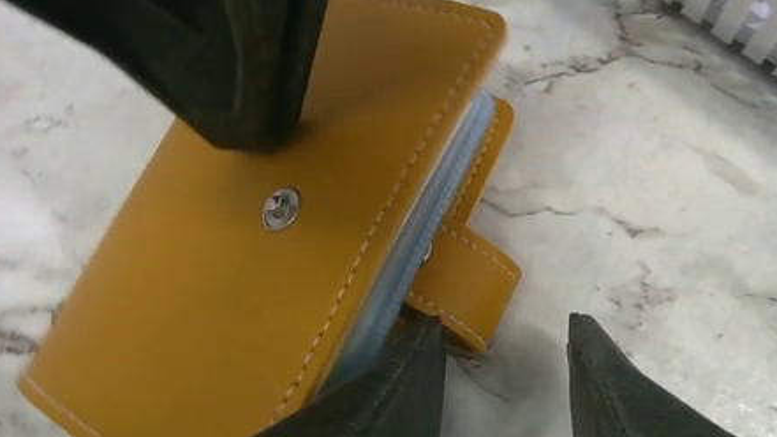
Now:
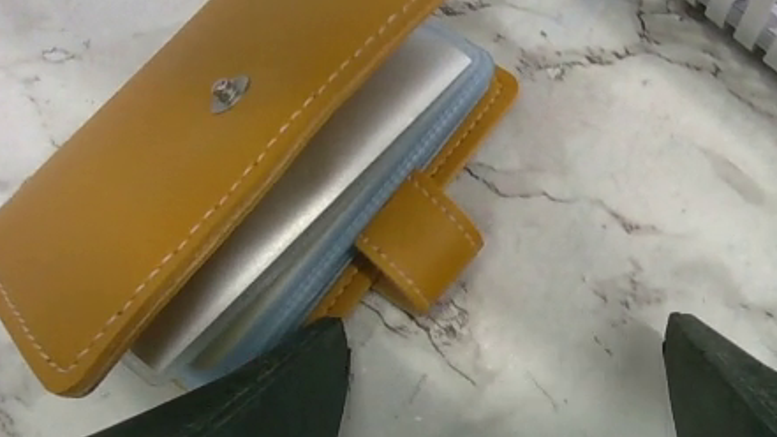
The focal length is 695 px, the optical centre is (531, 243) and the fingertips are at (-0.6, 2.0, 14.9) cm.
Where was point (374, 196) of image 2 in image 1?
[412, 255]
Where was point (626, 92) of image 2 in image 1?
[614, 98]
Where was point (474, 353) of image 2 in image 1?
[503, 372]
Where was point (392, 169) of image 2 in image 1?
[423, 226]
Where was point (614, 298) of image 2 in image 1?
[627, 303]
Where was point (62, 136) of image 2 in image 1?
[66, 210]
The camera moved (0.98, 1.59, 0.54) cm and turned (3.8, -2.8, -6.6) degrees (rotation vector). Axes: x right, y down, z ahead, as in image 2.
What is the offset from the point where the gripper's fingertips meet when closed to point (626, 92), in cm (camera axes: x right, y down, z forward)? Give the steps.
Match in image 1: (614, 98)
Lens distortion: small
Corrected for the turn = (614, 98) rotated by (-3.8, 2.8, 6.6) degrees = (661, 157)
Disparity in y = 157 - 92 = 65 px
Pixels from centre = 157 - 243 = -86 px
Depth = (focal length * move down - pixels from centre * move ahead) / disparity = (695 * 1.59 - (-86) * 0.54) / 65 = (1105.05 - (-46.44)) / 65 = 1151.49 / 65 = 17.7 cm
Right of the camera = (x - centre x) * depth / focal length = (626 - 531) * 17.7 / 695 = 2.4 cm
Down from the camera = (y - centre y) * depth / focal length = (92 - 243) * 17.7 / 695 = -3.8 cm
Offset = (right, down, depth) - fingertips = (2.4, -3.8, 17.7) - (-0.6, 2.0, 14.9) = (3.0, -5.8, 2.8) cm
Would closing now pinch that exact spot? no
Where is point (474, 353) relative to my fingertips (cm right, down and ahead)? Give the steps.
Match in image 1: (503, 372)
Lens distortion: small
Corrected for the turn = (503, 372) rotated by (-3.8, 2.8, 6.6) degrees = (519, 418)
Disparity in y = 418 - 353 = 65 px
Pixels from centre = 418 - 243 = 175 px
Depth = (focal length * move down - pixels from centre * move ahead) / disparity = (695 * 1.59 - 175 * 0.54) / 65 = (1105.05 - 94.5) / 65 = 1010.55 / 65 = 15.5 cm
Right of the camera = (x - centre x) * depth / focal length = (474 - 531) * 15.5 / 695 = -1.3 cm
Down from the camera = (y - centre y) * depth / focal length = (353 - 243) * 15.5 / 695 = 2.5 cm
Offset = (right, down, depth) - fingertips = (-1.3, 2.5, 15.5) - (-0.6, 2.0, 14.9) = (-0.7, 0.5, 0.6) cm
Would closing now pinch that exact spot? yes
